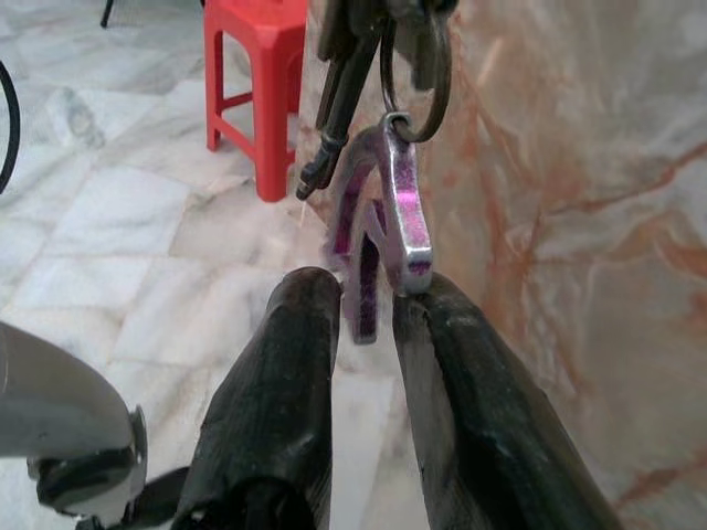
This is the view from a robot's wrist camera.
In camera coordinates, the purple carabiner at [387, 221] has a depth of 8.6 centimeters.
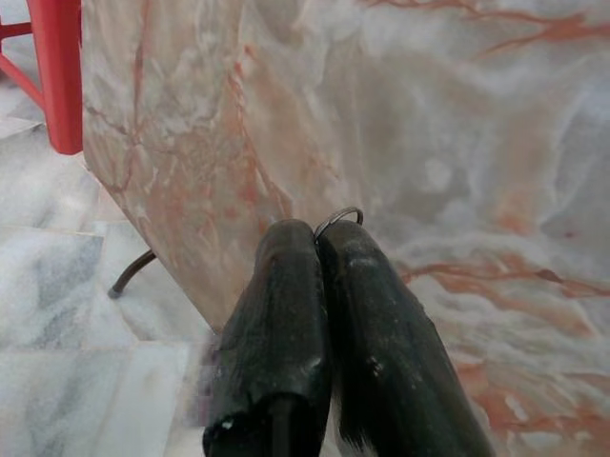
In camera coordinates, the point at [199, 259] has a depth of 58.0 centimeters.
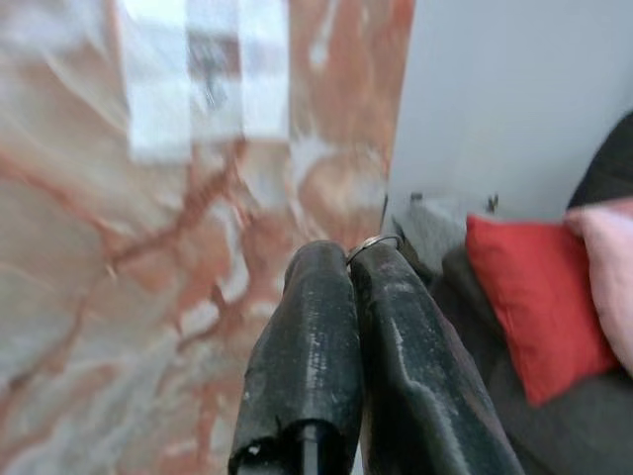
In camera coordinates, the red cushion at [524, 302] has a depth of 80.4 centimeters.
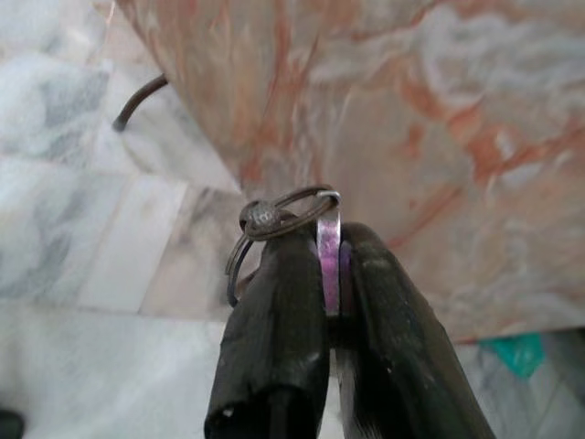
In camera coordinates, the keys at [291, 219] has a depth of 8.8 centimeters.
